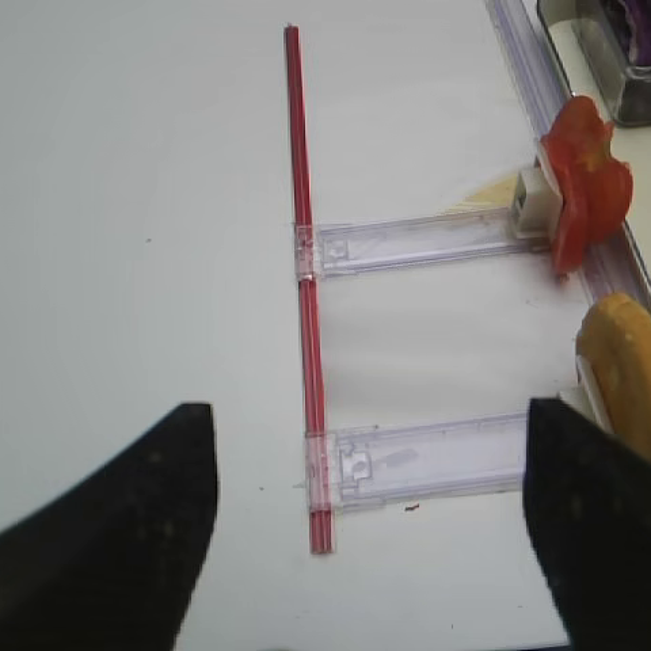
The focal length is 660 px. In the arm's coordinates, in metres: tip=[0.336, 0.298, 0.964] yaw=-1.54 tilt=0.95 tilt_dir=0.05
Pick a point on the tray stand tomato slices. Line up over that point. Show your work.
Tray stand tomato slices: pixel (586, 182)
Spot straight below the gripper: (379, 617)
Error right in the image ≈ 0.117 m
Error up in the image ≈ 0.205 m
Image right, in the arm's axes = (cos(yaw), sin(yaw)) = (cos(-1.54), sin(-1.54)) = (0.031, -1.000)
Image up, in the arm's axes = (-sin(yaw), cos(yaw)) = (1.000, 0.031)
Move = error right × image right + error up × image up = 0.117 × (0.031, -1.000) + 0.205 × (1.000, 0.031) = (0.209, -0.111) m
New position = tip + move = (0.336, 0.298) + (0.209, -0.111) = (0.545, 0.187) m
Length of the move = √(0.209² + (-0.111)²) = 0.237 m
Lined up to begin with (within 0.02 m)? 0.237 ≥ 0.02, so no
